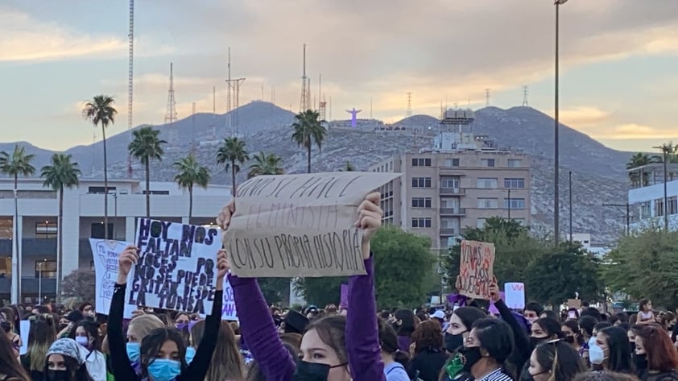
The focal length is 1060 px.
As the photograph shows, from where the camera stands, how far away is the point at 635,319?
59.1 feet

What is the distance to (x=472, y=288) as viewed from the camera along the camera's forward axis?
15.0 meters

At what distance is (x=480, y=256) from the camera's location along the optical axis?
51.2ft

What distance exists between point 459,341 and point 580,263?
4429 cm

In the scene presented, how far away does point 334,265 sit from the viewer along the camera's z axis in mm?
4371

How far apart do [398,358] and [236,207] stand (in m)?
5.52

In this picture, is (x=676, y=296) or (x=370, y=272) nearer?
(x=370, y=272)

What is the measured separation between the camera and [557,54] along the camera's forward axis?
1638 inches

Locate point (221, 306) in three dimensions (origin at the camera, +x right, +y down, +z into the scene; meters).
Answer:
(-0.76, 0.74, 6.80)

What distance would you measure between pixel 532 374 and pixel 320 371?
3.89m

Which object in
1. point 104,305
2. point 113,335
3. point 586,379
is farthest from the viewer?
point 104,305

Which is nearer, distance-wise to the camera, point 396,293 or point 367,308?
point 367,308

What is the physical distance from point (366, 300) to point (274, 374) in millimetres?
770

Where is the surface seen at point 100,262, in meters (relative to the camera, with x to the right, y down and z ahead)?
(-3.10, 0.94, 13.74)

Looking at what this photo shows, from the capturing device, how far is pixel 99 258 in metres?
13.8

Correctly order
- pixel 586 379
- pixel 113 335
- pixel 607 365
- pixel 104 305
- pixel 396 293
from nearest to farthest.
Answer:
pixel 586 379 → pixel 113 335 → pixel 607 365 → pixel 104 305 → pixel 396 293

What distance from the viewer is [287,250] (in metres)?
4.53

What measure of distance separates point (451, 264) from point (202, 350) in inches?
2804

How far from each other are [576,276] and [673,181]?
28218mm

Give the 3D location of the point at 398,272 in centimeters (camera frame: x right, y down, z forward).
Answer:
(390, 541, 6975)

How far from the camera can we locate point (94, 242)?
46.0 feet

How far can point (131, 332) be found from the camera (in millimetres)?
7980

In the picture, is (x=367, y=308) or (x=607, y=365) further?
(x=607, y=365)
